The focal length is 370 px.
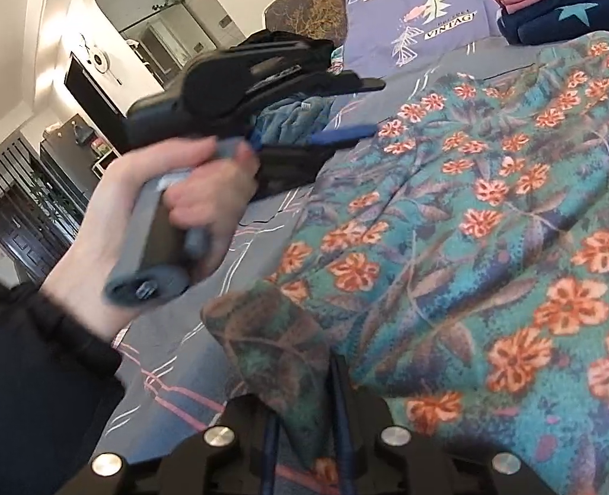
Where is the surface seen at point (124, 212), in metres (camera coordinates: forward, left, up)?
(0.187, 0.101, 0.021)

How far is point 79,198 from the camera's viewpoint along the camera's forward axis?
3963 mm

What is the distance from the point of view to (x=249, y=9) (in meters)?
1.60

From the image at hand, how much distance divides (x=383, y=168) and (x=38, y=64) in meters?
4.32

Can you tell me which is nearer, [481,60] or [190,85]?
[190,85]

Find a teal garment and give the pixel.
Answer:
(539,254)

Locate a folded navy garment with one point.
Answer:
(580, 13)

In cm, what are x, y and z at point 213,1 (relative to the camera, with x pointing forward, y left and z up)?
(308.9, 92.7, 258.3)

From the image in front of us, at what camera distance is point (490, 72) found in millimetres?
328

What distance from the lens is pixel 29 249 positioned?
13.213 feet

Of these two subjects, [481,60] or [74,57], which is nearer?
[481,60]

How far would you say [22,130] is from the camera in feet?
11.71

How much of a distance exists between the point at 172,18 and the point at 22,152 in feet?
8.84

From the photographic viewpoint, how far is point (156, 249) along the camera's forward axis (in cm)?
16.6

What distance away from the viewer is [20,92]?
314.4 centimetres

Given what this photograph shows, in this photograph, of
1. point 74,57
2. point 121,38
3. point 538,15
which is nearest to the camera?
point 538,15

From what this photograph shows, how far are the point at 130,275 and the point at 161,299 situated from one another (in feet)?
0.08

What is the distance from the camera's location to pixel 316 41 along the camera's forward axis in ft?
3.68

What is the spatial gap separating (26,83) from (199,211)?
476.1cm
